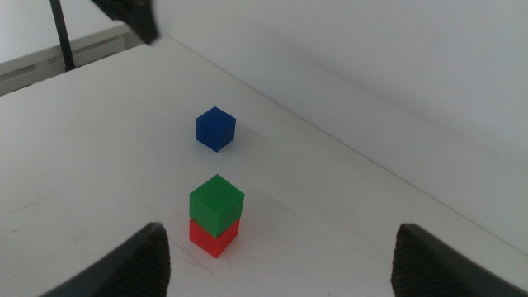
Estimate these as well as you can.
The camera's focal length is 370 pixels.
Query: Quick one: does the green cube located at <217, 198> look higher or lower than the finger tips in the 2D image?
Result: higher
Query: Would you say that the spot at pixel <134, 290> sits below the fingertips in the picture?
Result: yes
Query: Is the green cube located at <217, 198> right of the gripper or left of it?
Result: left
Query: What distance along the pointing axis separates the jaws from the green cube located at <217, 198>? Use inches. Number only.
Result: 12.4
